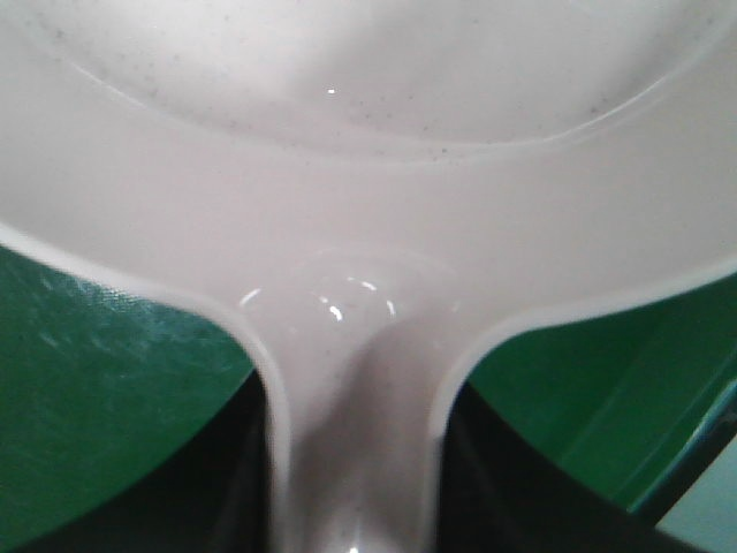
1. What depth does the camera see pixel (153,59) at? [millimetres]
~141 millimetres.
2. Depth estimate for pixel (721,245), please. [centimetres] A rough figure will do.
~13 centimetres.
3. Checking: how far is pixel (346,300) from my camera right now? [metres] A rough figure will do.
~0.11 metres.
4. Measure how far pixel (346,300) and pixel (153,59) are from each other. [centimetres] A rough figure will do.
~8 centimetres.
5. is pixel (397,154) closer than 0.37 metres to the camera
Yes.
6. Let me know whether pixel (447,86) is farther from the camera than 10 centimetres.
Yes.
